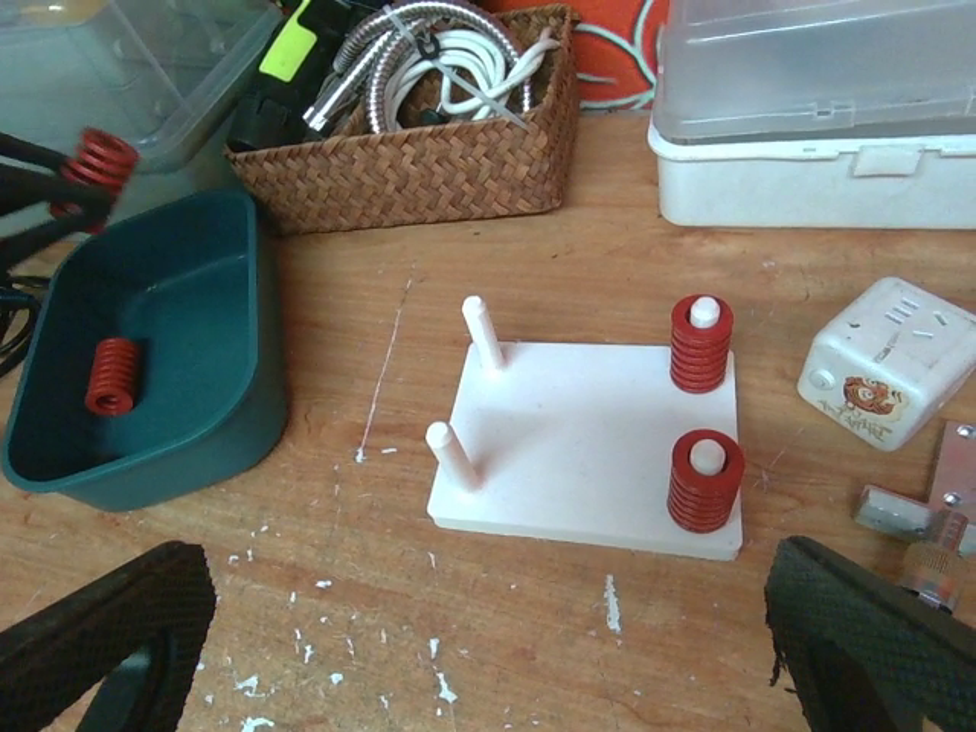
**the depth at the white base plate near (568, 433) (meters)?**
Close to 0.331 metres.

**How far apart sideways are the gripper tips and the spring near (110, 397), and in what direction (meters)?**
Just about 0.276 metres left.

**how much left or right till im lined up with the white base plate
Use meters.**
Just about 0.043 metres right.

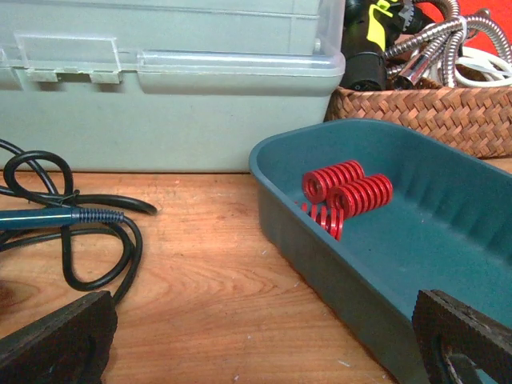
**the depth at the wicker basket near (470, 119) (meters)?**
Close to 0.326 metres.

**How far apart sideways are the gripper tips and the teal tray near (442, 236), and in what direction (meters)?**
Just about 0.147 metres right.

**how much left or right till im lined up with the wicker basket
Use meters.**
Just about 0.217 metres right.

